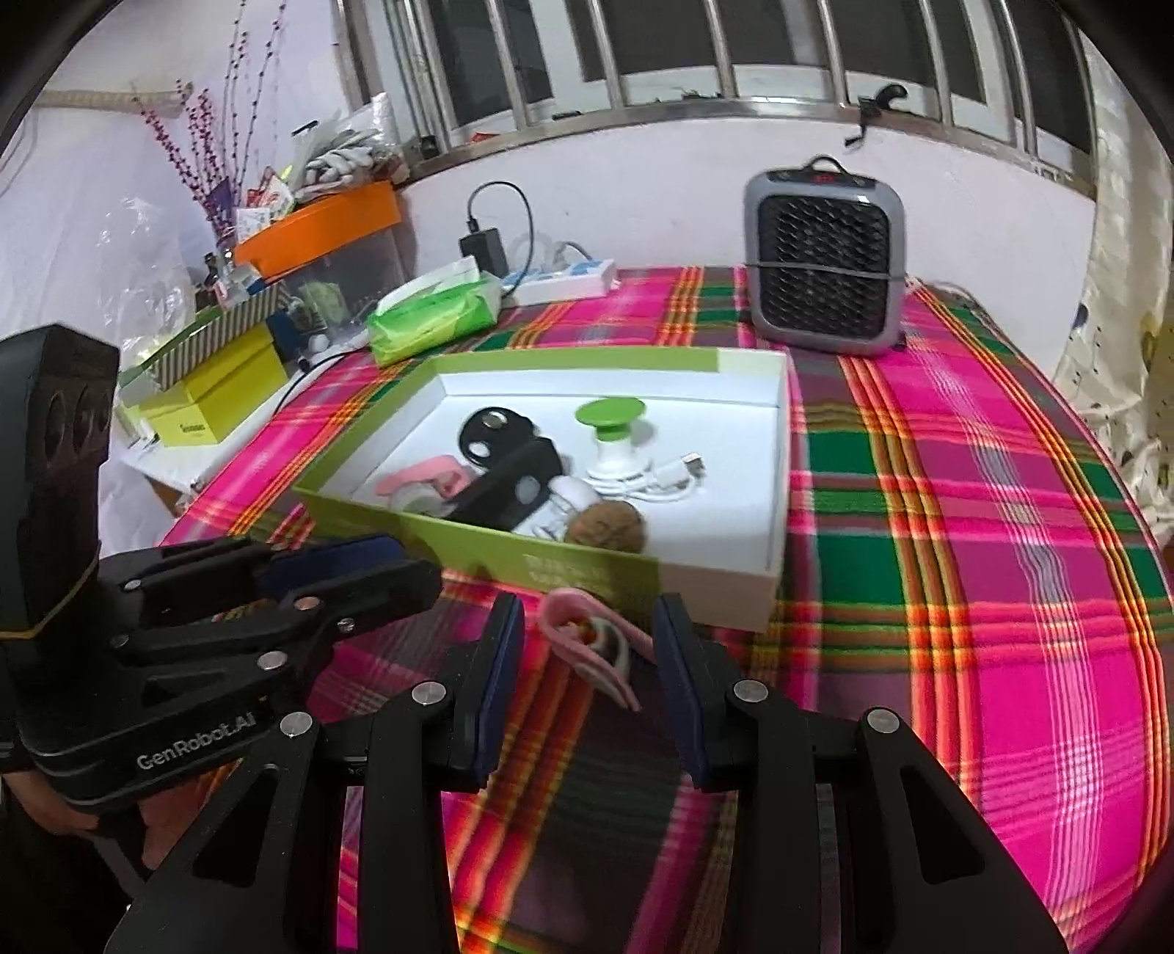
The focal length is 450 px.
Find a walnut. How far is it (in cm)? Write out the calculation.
Position in the image: (610, 527)
Opposite edges: (570, 518), (645, 530)
Size in pixels = √((645 − 570)² + (530 − 518)²) = 76 px
Actual size ≈ 2.9 cm
Distance from the camera = focal length × actual size ÷ size in pixels = 450 × 2.9 ÷ 76 = 17.2 cm
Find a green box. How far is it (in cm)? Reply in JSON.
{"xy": [470, 547], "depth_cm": 17.2}
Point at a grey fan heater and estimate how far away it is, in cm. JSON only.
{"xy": [826, 257], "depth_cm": 24.0}
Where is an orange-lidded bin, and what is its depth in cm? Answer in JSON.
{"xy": [323, 221], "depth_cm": 44.6}
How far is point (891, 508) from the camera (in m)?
0.172
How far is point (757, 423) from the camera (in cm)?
23.0
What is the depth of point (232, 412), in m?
0.428
